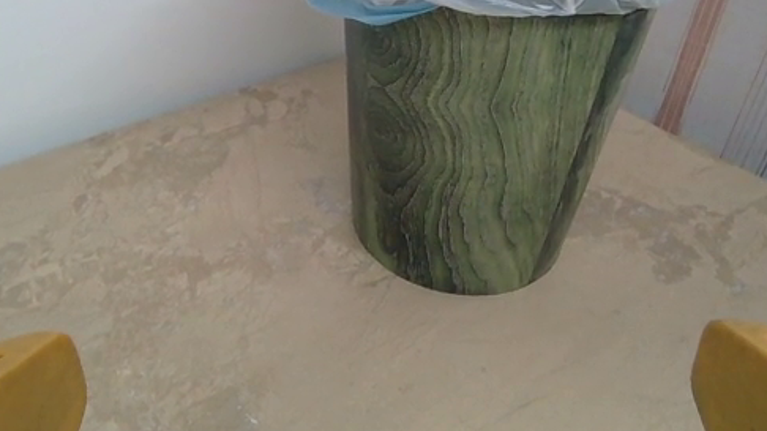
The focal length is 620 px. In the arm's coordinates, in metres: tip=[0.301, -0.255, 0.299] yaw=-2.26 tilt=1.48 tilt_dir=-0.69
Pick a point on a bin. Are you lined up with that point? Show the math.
Bin: at (486, 147)
Going straight down, the gripper lands: below the picture
Error right in the picture ~ 0.074 m
Error up in the picture ~ 0.264 m
Picture right, in the arm's axes = (cos(yaw), sin(yaw)) = (cos(-2.26), sin(-2.26)) = (-0.636, -0.772)
Picture up, in the arm's axes = (-sin(yaw), cos(yaw)) = (0.772, -0.636)
Move = error right * picture right + error up * picture up = 0.074 * (-0.636, -0.772) + 0.264 * (0.772, -0.636) = (0.157, -0.225) m
Target = tip + move = (0.301, -0.255) + (0.157, -0.225) = (0.458, -0.480) m
Distance to move = sqrt(0.157**2 + (-0.225)**2) = 0.274 m
Lined up (within 0.02 m)? 0.274 >= 0.02, so no
